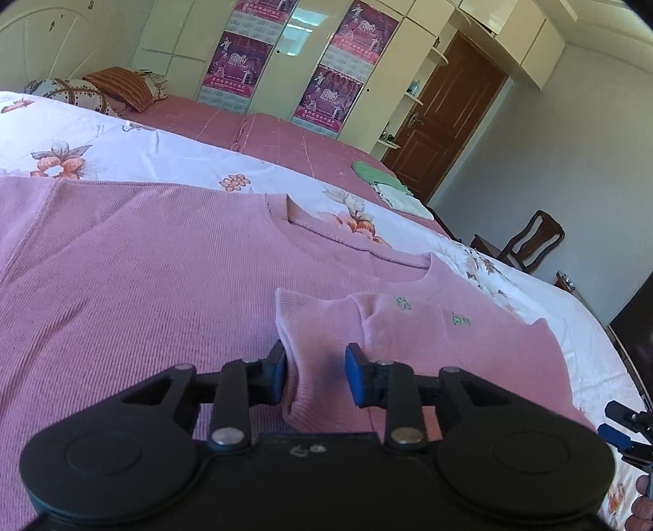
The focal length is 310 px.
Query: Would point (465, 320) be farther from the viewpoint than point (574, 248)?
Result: No.
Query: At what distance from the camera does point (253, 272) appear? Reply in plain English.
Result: That's 0.17 m.
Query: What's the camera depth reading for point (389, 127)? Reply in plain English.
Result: Maybe 2.53 m.
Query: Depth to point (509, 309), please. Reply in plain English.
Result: About 0.34 m from the camera.
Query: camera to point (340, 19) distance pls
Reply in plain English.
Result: Approximately 1.54 m.
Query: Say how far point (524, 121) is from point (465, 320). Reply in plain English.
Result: The distance is about 3.14 m.
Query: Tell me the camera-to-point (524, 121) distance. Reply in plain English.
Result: Around 2.19 m.
